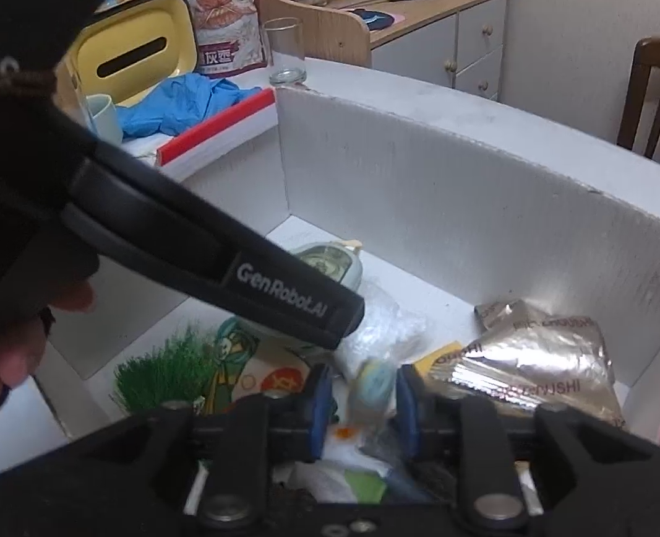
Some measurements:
**how far apart the spot at pixel (102, 121) and the spot at pixel (107, 355)
Report lengths in centimeters.**
24.3

**Judging by depth only, is the spot at pixel (492, 318) nearer to the viewer than the spot at pixel (110, 26)? Reply YES or NO.**
YES

**Tell me the distance between the spot at pixel (110, 26) and the spot at pixel (492, 318). Report lengths in centimeters.**
50.4

**What's the as-the-crow-flies distance from the spot at pixel (438, 426) to the spot at pixel (636, 307)? Report lengths in centimeters.**
16.5

**How far away from the viewer does the spot at pixel (107, 355) sit? Report lengths in centimeters.**
26.9

